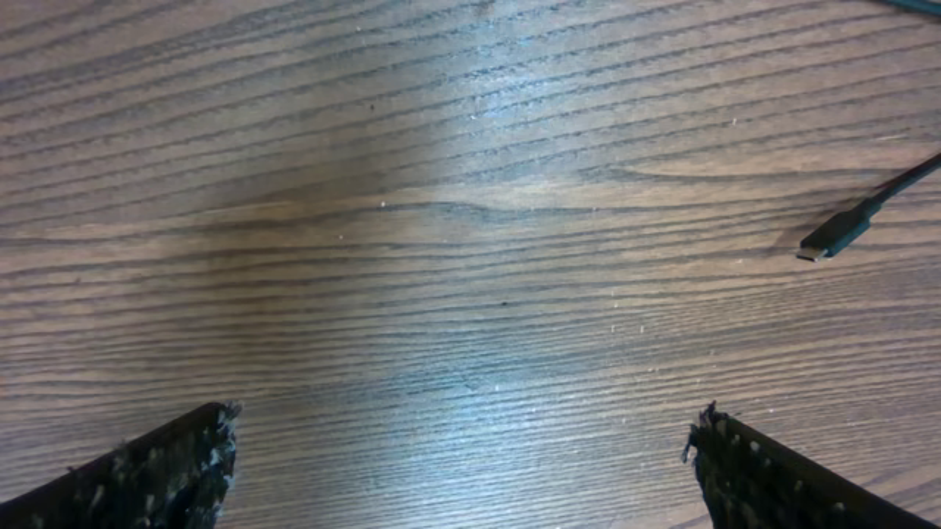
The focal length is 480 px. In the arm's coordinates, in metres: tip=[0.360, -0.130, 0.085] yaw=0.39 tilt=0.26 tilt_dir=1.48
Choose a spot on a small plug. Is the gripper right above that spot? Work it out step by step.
Small plug: pixel (831, 237)
Where the gripper would land: (441, 298)
Offset right in the image ≈ 0.153 m
Offset up in the image ≈ 0.025 m
Image right, in the arm's axes = (cos(yaw), sin(yaw)) = (cos(0.39), sin(0.39)) = (0.925, 0.380)
Image up, in the arm's axes = (-sin(yaw), cos(yaw)) = (-0.380, 0.925)
Move = offset right × image right + offset up × image up = 0.153 × (0.925, 0.380) + 0.025 × (-0.380, 0.925) = (0.132, 0.081) m
Target = tip + move = (0.360, -0.130) + (0.132, 0.081) = (0.492, -0.049) m
Distance to move = √(0.132² + 0.081²) = 0.155 m
Lined up (within 0.02 m)? 0.155 ≥ 0.02, so no
